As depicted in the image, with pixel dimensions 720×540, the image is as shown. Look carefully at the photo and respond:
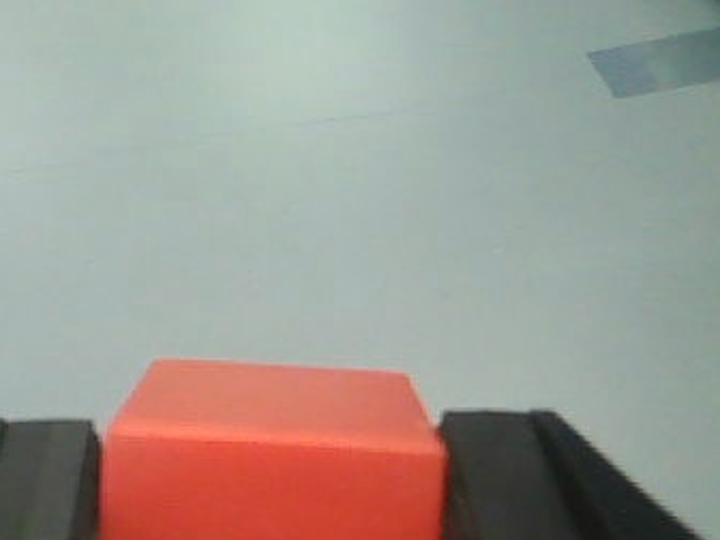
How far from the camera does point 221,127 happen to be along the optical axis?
5.567 ft

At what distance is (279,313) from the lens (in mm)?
1414

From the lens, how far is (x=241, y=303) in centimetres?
143.4

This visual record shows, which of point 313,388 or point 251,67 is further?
point 251,67

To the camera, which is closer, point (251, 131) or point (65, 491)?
point (65, 491)

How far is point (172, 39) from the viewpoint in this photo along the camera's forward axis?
6.179ft

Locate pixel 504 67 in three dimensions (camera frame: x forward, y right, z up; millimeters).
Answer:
(1732, 233, 328)

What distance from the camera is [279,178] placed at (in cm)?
159.9

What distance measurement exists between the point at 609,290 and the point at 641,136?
1.005 ft

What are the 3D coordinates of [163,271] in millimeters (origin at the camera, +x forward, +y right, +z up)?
(1488, -277, -2)

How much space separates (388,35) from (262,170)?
38.4 cm

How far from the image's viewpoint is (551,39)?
176.8cm

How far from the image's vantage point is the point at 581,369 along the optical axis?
1.315 meters

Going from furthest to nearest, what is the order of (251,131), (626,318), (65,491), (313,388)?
(251,131) → (626,318) → (313,388) → (65,491)

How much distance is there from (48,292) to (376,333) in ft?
1.553

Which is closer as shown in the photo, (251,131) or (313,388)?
(313,388)

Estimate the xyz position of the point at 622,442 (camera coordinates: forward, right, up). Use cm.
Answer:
(124.2, 29.0, -19.1)

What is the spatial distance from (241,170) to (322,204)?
15.6 cm

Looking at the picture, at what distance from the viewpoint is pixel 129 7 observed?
77.69 inches

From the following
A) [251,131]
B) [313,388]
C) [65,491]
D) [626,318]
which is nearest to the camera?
[65,491]

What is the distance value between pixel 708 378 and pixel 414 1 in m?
0.902

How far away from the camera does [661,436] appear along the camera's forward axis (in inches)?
49.00
